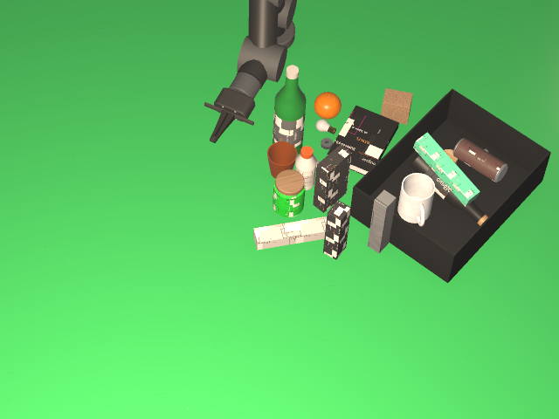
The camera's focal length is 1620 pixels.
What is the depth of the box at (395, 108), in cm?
410.4
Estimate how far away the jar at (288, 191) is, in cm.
410.2
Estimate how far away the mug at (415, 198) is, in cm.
393.4
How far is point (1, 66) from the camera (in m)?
4.186
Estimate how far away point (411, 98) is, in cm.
408.8
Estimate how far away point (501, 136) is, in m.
4.033
